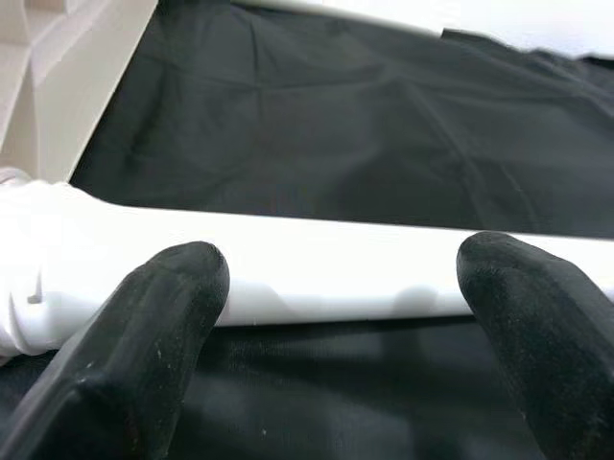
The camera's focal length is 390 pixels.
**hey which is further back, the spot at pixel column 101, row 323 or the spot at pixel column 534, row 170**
That would be the spot at pixel column 534, row 170.

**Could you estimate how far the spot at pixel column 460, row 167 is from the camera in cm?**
I'd say 25.7 cm.

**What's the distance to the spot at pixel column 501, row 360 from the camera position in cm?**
Roughly 8.2 cm.

